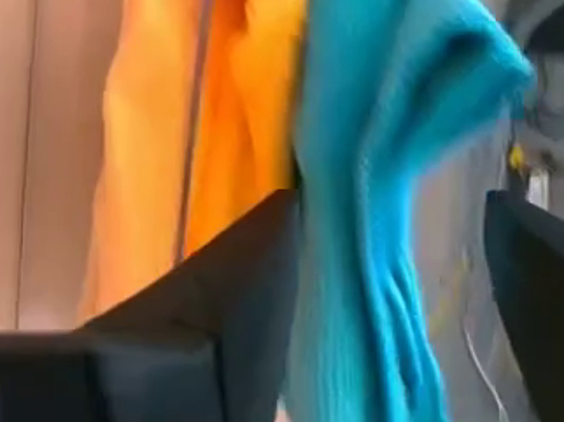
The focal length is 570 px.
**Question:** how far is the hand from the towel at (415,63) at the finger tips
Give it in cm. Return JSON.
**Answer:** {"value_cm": 3.6}

